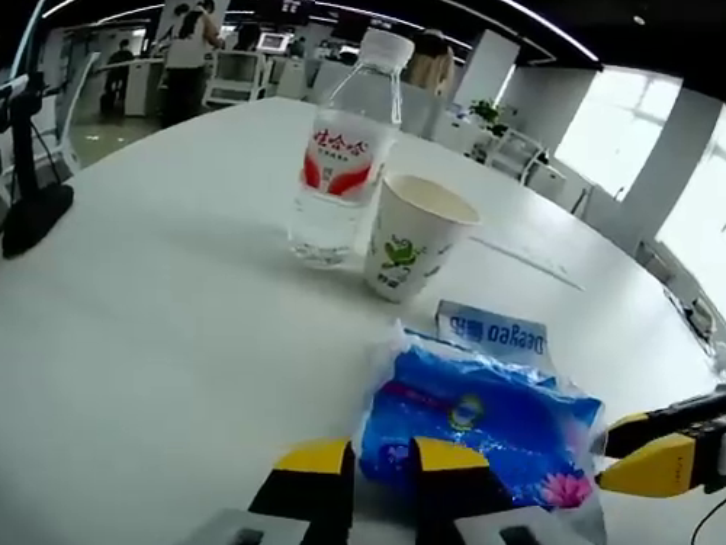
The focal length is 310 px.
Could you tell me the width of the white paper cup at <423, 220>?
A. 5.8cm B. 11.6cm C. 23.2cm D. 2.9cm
A
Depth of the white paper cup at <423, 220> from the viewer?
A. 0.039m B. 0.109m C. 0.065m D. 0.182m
D
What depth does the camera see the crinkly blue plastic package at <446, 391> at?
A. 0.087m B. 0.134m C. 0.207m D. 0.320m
B
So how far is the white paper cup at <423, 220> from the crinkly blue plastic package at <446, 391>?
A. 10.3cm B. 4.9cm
A
